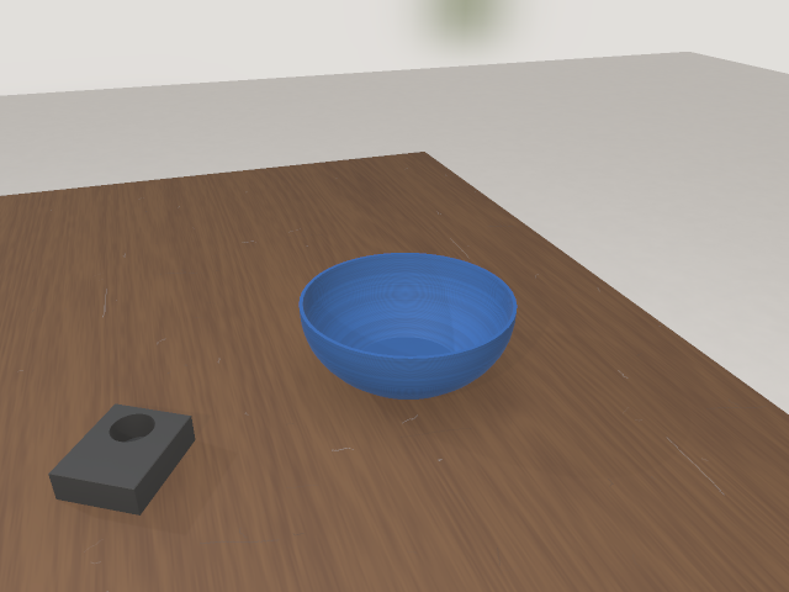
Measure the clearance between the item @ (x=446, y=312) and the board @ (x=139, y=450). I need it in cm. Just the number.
9
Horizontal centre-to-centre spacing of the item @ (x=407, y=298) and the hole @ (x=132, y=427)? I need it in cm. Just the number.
19
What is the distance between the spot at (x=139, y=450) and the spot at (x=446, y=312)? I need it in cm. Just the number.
25
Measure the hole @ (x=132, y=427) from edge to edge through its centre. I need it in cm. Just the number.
3
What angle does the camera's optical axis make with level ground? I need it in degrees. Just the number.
29
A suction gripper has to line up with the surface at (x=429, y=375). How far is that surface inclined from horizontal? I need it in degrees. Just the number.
79
